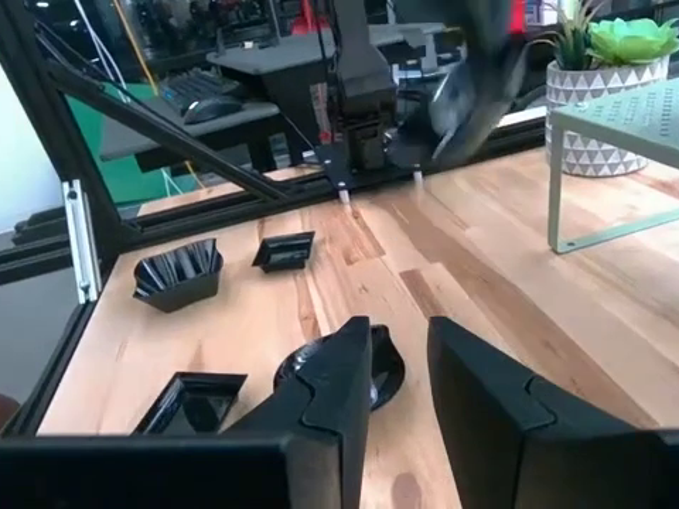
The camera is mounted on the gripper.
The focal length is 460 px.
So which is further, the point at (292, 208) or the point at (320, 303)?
The point at (292, 208).
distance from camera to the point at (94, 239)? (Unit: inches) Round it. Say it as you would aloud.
Twenty-two inches.
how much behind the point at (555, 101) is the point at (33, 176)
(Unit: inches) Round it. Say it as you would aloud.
One hundred six inches.
